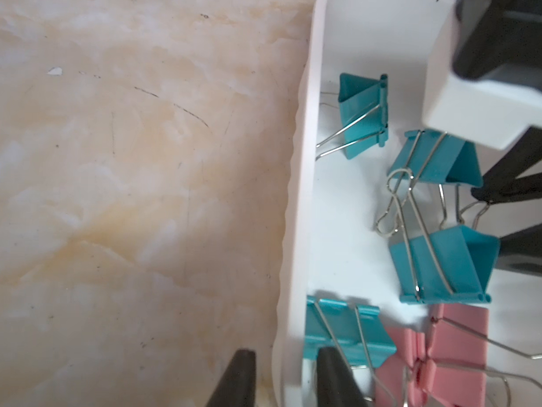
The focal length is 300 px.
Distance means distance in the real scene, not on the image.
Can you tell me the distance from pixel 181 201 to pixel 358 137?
0.108 m

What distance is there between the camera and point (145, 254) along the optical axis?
0.150 m

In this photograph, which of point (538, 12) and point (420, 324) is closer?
point (538, 12)

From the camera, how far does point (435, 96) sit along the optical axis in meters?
0.080

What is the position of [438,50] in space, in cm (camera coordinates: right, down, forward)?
(5.1, -4.3, 8.6)

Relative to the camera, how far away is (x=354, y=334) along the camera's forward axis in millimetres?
139

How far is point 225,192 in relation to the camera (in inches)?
6.69

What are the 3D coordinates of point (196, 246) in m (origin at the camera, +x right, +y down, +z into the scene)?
(-0.038, 0.021, 0.157)

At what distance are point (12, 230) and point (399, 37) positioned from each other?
243 mm

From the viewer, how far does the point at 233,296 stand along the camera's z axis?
0.153 m

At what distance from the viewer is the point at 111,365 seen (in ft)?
0.435

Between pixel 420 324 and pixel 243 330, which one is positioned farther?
pixel 420 324

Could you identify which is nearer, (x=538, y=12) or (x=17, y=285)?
(x=538, y=12)

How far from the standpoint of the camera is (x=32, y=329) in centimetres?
13.0

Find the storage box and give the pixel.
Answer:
(297, 192)

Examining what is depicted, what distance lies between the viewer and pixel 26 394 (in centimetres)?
12.3

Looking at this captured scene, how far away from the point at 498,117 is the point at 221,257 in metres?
0.128

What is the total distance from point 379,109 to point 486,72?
0.093 metres
